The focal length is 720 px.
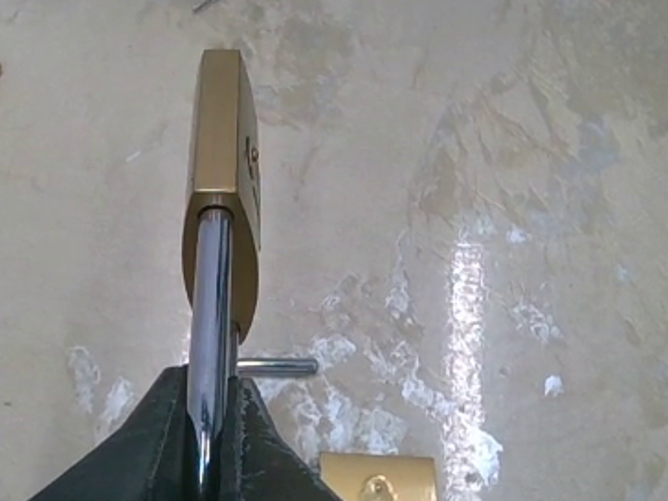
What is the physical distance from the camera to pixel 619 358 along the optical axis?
356 mm

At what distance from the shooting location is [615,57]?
427 millimetres

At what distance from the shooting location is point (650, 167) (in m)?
0.40

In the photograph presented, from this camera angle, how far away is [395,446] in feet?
1.07

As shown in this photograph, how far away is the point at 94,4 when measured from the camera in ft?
1.33

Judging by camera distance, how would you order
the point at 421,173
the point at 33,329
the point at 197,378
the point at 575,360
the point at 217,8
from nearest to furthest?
1. the point at 197,378
2. the point at 33,329
3. the point at 575,360
4. the point at 421,173
5. the point at 217,8

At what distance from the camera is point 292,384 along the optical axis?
332 mm

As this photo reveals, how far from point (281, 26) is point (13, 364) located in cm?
23.6

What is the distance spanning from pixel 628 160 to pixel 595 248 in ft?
0.19

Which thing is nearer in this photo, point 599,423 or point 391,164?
point 599,423

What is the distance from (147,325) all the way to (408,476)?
138mm

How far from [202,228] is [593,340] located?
0.892 ft

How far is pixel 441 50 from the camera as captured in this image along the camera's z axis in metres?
0.42

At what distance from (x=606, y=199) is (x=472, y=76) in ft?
0.32

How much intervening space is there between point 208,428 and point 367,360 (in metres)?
0.23

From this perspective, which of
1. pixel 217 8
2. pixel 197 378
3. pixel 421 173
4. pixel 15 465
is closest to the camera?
pixel 197 378

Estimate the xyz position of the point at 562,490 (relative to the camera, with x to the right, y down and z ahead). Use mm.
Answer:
(101, 107, 328)

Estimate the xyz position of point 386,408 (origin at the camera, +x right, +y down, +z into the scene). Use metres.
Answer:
(0.023, 0.073, 0.333)

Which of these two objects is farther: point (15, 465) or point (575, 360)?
point (575, 360)

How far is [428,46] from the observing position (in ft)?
1.37

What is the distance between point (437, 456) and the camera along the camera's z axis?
1.075 feet

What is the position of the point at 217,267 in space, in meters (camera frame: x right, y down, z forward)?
(-0.022, 0.003, 0.131)

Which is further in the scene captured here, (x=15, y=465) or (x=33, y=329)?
(x=33, y=329)
